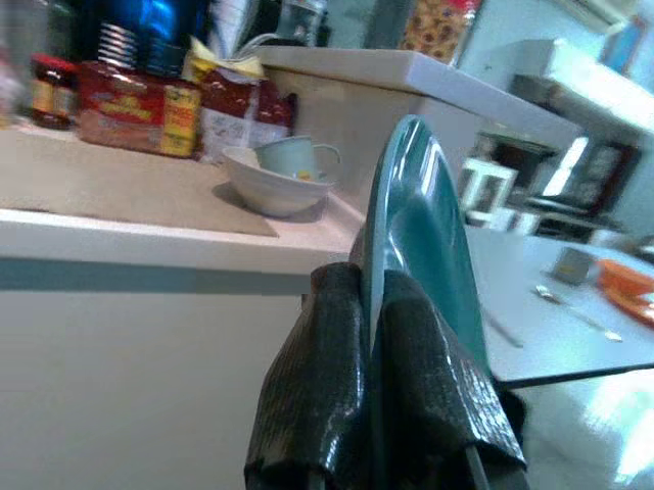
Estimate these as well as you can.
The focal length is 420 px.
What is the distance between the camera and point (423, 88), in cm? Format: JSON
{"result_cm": 45.1}
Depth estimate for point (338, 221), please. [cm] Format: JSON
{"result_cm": 56.9}
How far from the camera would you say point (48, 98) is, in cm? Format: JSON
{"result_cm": 60.5}
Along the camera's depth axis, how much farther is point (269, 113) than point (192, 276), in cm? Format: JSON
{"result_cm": 26.9}
